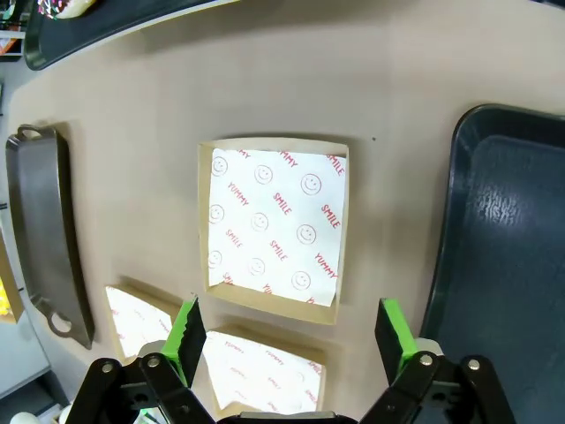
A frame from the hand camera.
Query: Does the black tray at (497, 300) have to move left or right to be centred horizontally in the picture?
Result: left
Query: Keeping the black tray at (497, 300) where it is, which way must the box at (319, 314) be moved to reach it, right or left?
Result: right
Query: Compared with 2 inches, is the box at (319, 314) wider? Return a boolean.
Result: true
